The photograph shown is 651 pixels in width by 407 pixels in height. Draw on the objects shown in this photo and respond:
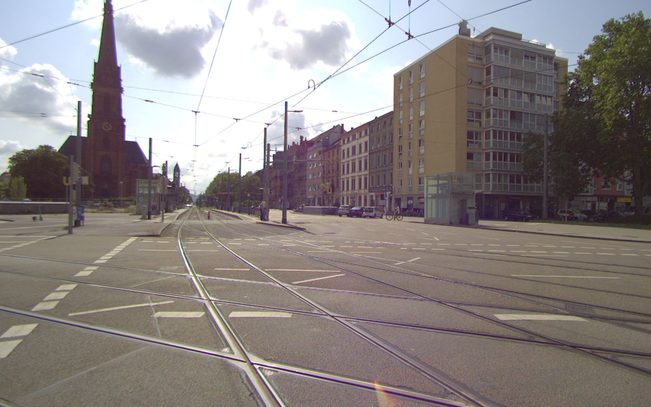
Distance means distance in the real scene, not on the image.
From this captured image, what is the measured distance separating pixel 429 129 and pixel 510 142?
10.7 meters

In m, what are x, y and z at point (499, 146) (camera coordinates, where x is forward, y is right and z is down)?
(47.05, 22.82, -7.22)

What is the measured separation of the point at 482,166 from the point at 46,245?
1849 inches

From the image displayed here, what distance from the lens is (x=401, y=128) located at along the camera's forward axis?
190 ft

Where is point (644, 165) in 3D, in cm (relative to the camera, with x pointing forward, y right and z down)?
(3946, 3542, -405)

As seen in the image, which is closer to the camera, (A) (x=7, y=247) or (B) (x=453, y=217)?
(A) (x=7, y=247)

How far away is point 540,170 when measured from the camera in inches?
1611

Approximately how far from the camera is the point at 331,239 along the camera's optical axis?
15.5m

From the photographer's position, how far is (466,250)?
12068 millimetres

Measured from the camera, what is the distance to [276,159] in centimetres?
3500

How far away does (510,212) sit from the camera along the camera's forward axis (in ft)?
142

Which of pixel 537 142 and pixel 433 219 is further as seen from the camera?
pixel 537 142

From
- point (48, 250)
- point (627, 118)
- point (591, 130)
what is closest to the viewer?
point (48, 250)

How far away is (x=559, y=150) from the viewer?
37.2m

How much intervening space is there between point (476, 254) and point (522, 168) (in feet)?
112

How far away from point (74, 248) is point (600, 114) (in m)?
42.6

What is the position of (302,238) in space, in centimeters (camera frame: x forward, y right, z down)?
(1572, -99, 145)

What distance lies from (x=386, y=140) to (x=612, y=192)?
3687 centimetres

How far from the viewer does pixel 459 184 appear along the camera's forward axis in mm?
30619

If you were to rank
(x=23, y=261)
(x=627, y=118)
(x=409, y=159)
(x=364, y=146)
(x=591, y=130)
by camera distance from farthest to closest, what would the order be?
(x=364, y=146) → (x=409, y=159) → (x=591, y=130) → (x=627, y=118) → (x=23, y=261)

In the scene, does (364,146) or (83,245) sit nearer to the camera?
(83,245)

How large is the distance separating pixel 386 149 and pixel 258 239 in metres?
50.2

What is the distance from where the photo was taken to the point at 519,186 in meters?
48.3
